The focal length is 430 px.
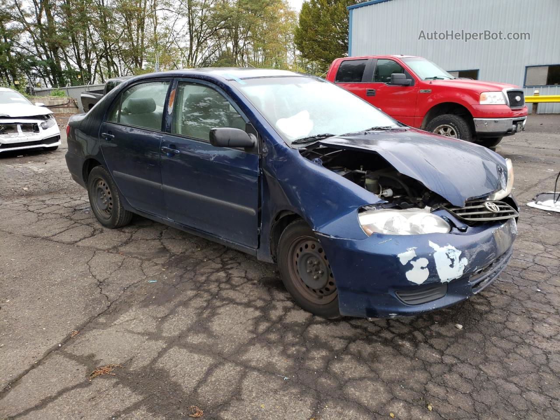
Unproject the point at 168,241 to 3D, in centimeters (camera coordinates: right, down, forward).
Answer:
(-115, 32, 441)

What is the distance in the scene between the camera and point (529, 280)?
3.38 metres

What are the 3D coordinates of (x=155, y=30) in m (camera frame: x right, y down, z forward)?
(-8.08, -11.59, 27.64)

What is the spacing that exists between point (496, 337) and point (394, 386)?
0.85 meters

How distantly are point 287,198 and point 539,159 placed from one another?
7.30 m

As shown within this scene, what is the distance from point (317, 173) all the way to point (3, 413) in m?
2.14

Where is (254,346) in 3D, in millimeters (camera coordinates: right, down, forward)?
(-156, 848, 2650)

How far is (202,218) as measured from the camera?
356 cm

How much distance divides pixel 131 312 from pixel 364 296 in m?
1.70

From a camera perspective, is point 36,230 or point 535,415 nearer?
point 535,415

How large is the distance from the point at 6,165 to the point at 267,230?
7.73 metres

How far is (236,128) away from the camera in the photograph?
10.4ft

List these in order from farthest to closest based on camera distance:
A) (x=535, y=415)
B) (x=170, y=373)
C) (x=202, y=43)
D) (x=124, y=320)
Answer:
1. (x=202, y=43)
2. (x=124, y=320)
3. (x=170, y=373)
4. (x=535, y=415)

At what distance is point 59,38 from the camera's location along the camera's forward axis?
922 inches

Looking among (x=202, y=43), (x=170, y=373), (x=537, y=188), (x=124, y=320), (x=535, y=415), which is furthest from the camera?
(x=202, y=43)

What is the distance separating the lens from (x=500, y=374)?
2.35 meters

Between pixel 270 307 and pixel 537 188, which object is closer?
pixel 270 307

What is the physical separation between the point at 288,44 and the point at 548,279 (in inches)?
1628

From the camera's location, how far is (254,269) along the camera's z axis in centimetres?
374

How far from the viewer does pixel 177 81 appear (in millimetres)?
3721

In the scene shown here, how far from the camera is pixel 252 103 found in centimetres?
318

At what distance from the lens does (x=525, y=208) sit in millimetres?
5172
